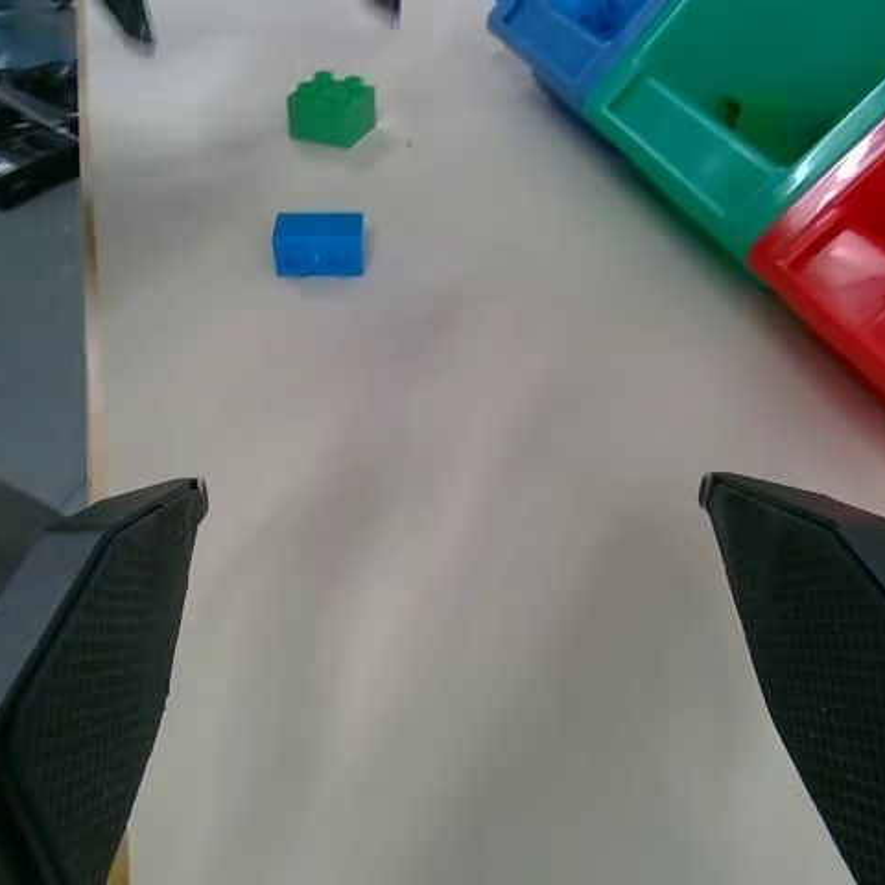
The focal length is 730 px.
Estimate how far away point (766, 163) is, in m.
0.239
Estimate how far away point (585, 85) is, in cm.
30.9
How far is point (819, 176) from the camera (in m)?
0.220
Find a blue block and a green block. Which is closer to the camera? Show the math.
Blue block: at (316, 244), depth ≈ 25.4 cm
Green block: at (332, 111), depth ≈ 32.9 cm
Compare the depths: 25.4 < 32.9
Closer to the camera: blue block
